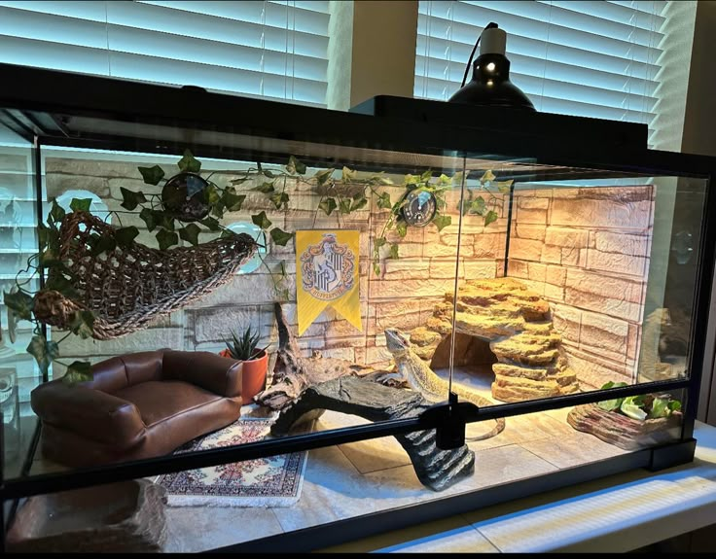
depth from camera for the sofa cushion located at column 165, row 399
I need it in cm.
About 114.6 cm
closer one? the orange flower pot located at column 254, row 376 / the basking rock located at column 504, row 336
The orange flower pot
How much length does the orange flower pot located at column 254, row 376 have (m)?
About 0.103 m
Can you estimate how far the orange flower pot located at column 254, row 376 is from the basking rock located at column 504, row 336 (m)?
About 0.612 m
